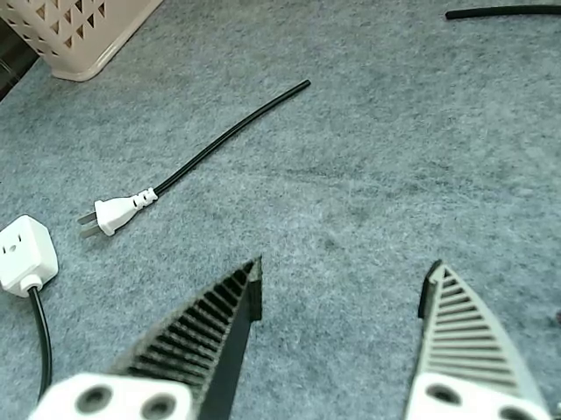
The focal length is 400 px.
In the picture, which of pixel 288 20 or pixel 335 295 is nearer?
pixel 335 295

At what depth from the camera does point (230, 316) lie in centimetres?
10.5

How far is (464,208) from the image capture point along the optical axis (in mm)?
189

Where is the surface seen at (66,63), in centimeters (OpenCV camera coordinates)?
(-17.3, -11.9, 33.4)

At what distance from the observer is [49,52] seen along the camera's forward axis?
0.33m

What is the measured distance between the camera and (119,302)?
20.8 cm

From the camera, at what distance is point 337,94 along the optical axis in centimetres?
25.0

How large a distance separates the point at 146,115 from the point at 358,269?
192 mm

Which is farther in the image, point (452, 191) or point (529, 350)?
point (452, 191)

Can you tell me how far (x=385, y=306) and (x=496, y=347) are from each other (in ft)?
0.28

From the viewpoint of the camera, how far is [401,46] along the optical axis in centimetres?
25.9

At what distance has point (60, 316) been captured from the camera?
215mm

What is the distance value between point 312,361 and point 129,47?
30.3cm

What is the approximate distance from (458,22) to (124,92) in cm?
24.2

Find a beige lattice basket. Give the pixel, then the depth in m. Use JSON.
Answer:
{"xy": [88, 31], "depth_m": 0.341}

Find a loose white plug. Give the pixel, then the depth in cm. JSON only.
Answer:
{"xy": [114, 213], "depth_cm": 23.4}

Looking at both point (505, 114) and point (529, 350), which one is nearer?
point (529, 350)

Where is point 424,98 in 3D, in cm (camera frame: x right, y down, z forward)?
(8.7, -6.3, 23.2)

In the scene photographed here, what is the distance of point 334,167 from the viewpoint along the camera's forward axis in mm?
220
